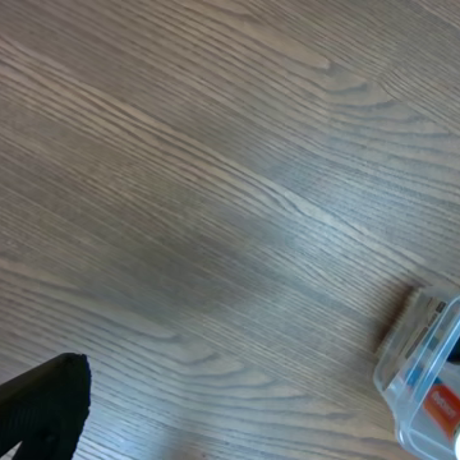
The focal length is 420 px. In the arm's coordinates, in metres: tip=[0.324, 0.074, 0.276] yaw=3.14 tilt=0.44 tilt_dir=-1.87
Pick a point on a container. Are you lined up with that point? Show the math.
Container: pixel (414, 366)
Going straight down, the gripper lands at: (242, 258)
Error right in the image ≈ 0.133 m
Error up in the image ≈ -0.080 m
Image right, in the arm's axes = (cos(yaw), sin(yaw)) = (cos(3.14), sin(3.14)) = (-1.000, 0.002)
Image up, in the arm's axes = (-sin(yaw), cos(yaw)) = (-0.002, -1.000)
Move = error right * image right + error up * image up = 0.133 * (-1.000, 0.002) + (-0.080) * (-0.002, -1.000) = (-0.133, 0.080) m
New position = tip + move = (0.324, 0.074) + (-0.133, 0.080) = (0.191, 0.154) m
Distance to move = sqrt((-0.133)^2 + 0.080^2) = 0.155 m
Lined up (within 0.02 m)? 0.155 >= 0.02, so no
